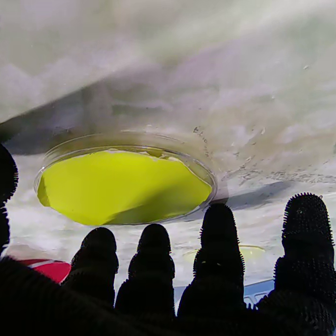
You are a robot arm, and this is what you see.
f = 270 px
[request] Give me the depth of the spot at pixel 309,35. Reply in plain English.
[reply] The depth is 7.4 centimetres.
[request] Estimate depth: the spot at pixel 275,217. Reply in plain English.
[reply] About 20.0 centimetres from the camera.
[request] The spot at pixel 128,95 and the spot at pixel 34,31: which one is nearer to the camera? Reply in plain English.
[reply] The nearer one is the spot at pixel 34,31.
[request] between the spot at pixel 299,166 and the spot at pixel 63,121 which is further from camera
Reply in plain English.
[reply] I'd go with the spot at pixel 299,166.
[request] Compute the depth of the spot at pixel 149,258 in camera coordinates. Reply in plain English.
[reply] It's roughly 13.5 centimetres from the lens.
